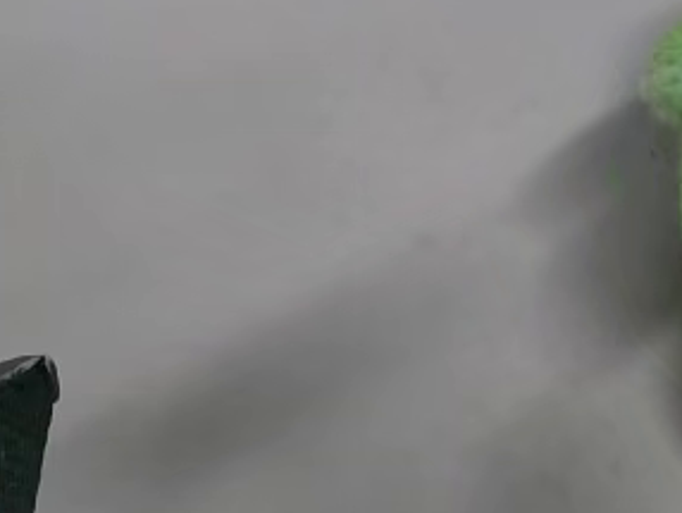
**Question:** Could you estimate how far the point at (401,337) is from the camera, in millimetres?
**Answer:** 187 mm

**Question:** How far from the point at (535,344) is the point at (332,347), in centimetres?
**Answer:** 4.3 cm

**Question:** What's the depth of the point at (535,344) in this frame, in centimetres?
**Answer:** 19.3 cm

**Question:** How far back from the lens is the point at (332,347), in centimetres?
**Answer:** 18.1 cm

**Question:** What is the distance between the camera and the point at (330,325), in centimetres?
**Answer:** 18.4 cm

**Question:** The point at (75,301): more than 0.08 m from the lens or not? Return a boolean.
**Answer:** true

